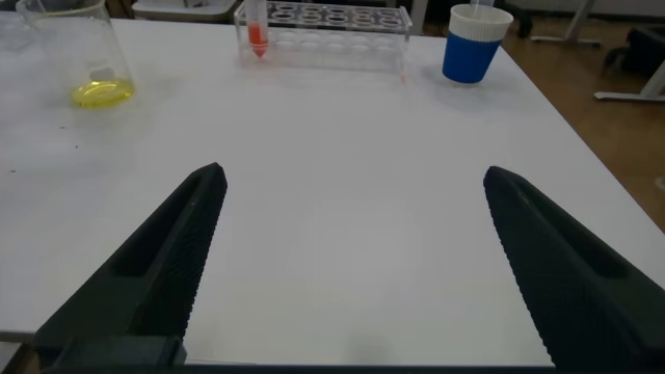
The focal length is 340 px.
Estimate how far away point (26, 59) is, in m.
0.49
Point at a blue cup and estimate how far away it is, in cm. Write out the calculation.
Location: (481, 22)
Edge pixels: (448, 40), (497, 47)
Size in pixels = √((497 - 448)² + (47 - 40)²) = 49 px
Real size ≈ 6.2 cm
Depth = focal length · real size / size in pixels = 340 · 6.2 / 49 = 43.0 cm
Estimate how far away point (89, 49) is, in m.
0.37
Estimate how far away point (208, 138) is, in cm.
37.1
